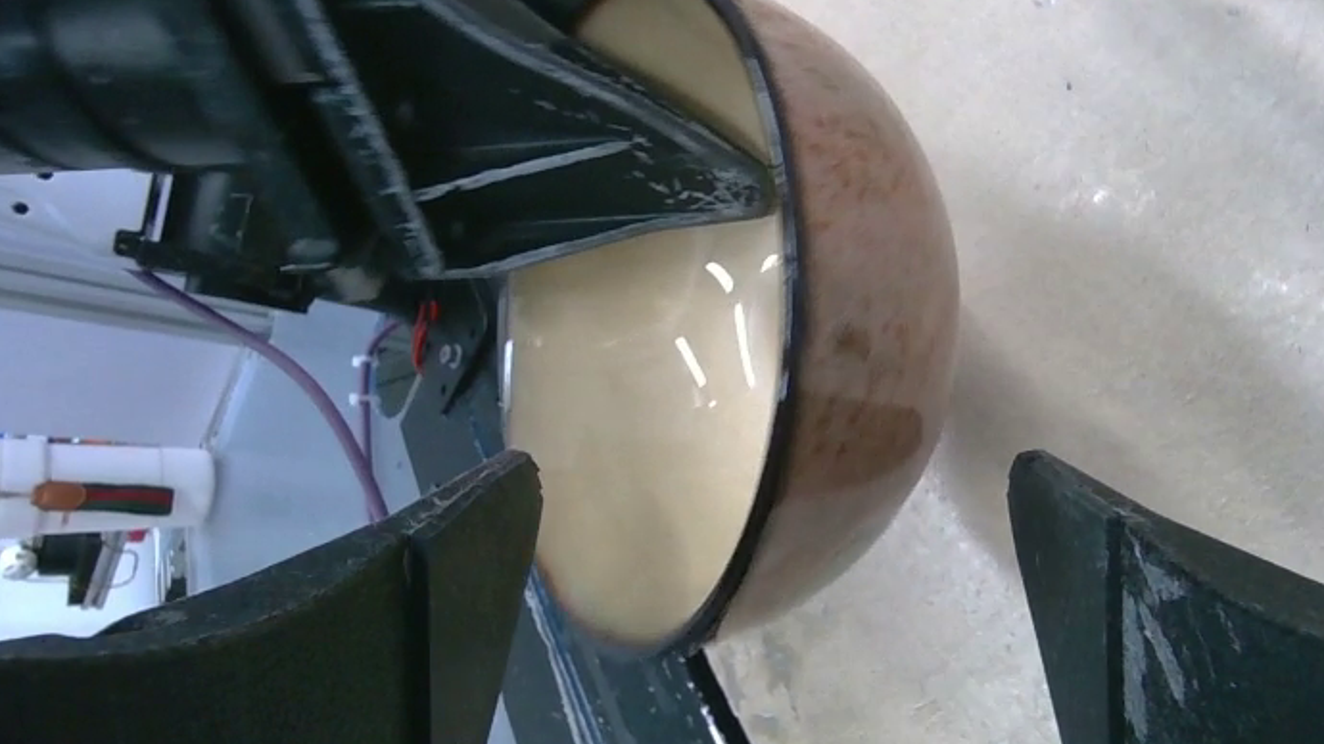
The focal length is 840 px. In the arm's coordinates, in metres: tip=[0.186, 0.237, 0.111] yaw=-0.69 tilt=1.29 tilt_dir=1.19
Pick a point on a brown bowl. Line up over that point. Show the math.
Brown bowl: at (730, 351)
Going straight down, the gripper lands at: (1053, 507)
Offset right in the image: about -0.043 m
Offset up in the image: about 0.036 m
Image right, in the arm's axes = (cos(yaw), sin(yaw)) = (cos(-0.69), sin(-0.69)) = (0.771, -0.637)
Image up, in the arm's axes = (-sin(yaw), cos(yaw)) = (0.637, 0.771)
Move = offset right * image right + offset up * image up = -0.043 * (0.771, -0.637) + 0.036 * (0.637, 0.771) = (-0.010, 0.055) m
Goal = tip + move = (0.186, 0.237) + (-0.010, 0.055) = (0.176, 0.292) m
Distance to move = sqrt((-0.010)^2 + 0.055^2) = 0.056 m
Lined up to begin with (within 0.02 m)? 0.056 >= 0.02, so no
